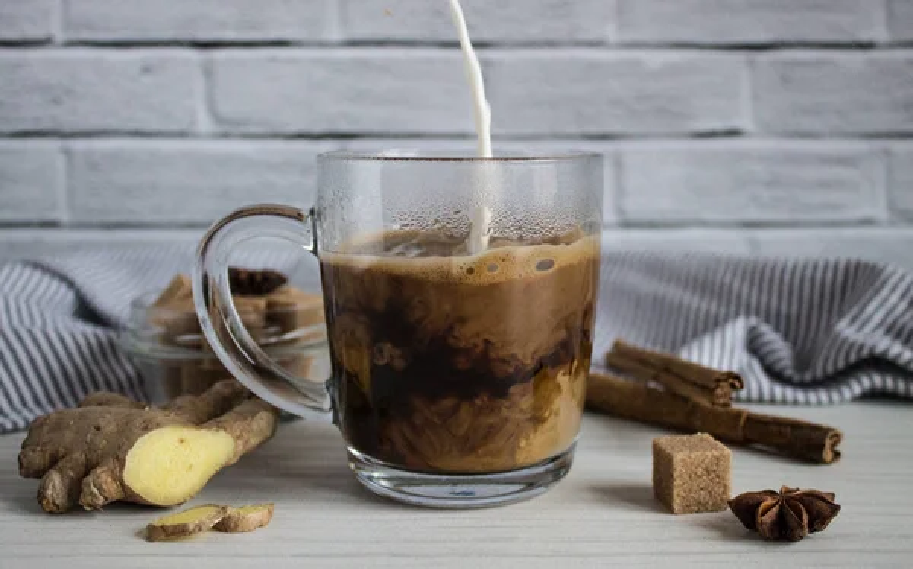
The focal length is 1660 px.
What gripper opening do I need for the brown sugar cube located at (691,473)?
0.9 in.
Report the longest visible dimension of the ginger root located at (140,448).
2.7 in.
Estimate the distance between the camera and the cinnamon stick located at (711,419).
20.3 in.
